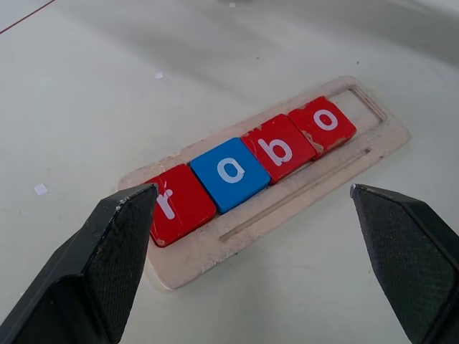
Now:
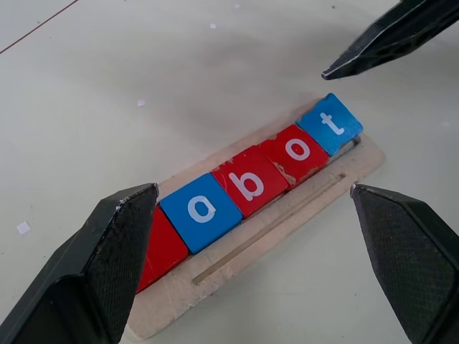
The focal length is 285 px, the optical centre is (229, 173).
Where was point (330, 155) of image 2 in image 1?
[356, 128]
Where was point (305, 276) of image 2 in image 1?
[329, 242]
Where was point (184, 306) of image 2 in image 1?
[211, 261]
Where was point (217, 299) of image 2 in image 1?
[243, 257]
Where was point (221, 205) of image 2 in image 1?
[250, 168]
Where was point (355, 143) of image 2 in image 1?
[380, 121]
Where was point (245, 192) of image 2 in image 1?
[274, 157]
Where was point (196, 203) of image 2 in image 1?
[226, 165]
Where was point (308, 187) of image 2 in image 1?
[333, 159]
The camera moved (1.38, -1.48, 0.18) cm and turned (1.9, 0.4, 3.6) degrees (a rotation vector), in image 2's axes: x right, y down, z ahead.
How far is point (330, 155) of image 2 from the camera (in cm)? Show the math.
Same point in image 1: (356, 128)
Lens distortion: small
With the camera's turn undone = (356, 128) rotated by (-1.9, -0.4, -3.6) degrees = (350, 130)
Shift in y = 130 - 155 = -25 px
Pixels from centre = 130 - 173 = -43 px
Depth = (focal length · move down - pixels from centre · move ahead) / shift = (285 · (-1.48) - (-43) · 0.18) / (-25) = (-421.8 - (-7.74)) / (-25) = -414.06 / (-25) = 16.6 cm
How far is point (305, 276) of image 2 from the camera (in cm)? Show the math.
Same point in image 1: (329, 242)
Lens distortion: small
With the camera's turn undone = (329, 242) rotated by (-1.9, -0.4, -3.6) degrees = (332, 245)
Shift in y = 245 - 276 = -31 px
Pixels from centre = 245 - 173 = 72 px
Depth = (focal length · move down - pixels from centre · move ahead) / shift = (285 · (-1.48) - 72 · 0.18) / (-31) = (-421.8 - 12.96) / (-31) = -434.76 / (-31) = 14.0 cm
